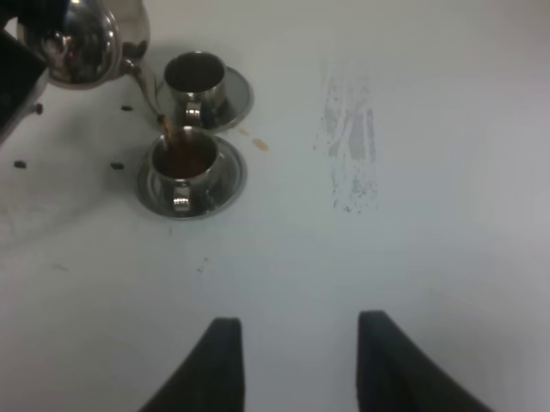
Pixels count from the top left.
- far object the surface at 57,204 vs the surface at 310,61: the surface at 310,61
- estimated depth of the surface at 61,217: 42.5 cm
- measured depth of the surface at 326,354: 35.5 cm
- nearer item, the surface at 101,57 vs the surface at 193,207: the surface at 101,57
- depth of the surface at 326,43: 53.8 cm
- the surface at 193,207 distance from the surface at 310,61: 21.0 cm
